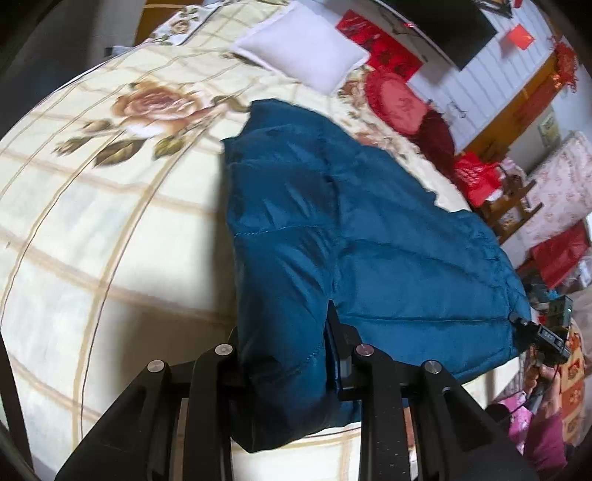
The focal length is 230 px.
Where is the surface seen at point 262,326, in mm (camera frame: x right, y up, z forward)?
(-13, -30, 84)

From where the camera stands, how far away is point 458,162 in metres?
1.24

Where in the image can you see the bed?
(93, 229)

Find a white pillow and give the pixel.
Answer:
(303, 44)

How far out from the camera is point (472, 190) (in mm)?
1084

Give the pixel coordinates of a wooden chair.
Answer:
(506, 207)

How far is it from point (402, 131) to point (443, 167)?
1.095 ft

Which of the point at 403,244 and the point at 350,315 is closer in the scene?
the point at 350,315

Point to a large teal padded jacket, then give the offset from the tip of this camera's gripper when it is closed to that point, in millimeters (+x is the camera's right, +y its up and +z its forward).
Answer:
(369, 229), offset (55, 49, 33)

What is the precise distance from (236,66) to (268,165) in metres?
0.56

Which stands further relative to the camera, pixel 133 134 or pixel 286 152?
pixel 133 134

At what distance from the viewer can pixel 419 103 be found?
918mm

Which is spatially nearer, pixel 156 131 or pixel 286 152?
pixel 286 152

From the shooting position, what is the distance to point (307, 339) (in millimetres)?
85

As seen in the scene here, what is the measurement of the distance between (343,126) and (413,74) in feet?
2.90

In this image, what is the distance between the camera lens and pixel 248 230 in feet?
0.38

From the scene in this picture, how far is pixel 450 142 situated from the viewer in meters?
1.10

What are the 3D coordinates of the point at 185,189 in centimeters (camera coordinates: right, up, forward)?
(-10.9, 5.8, 20.1)

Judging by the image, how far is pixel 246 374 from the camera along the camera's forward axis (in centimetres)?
7.3

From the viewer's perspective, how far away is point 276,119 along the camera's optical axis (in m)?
0.20

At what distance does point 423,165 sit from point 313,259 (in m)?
0.83
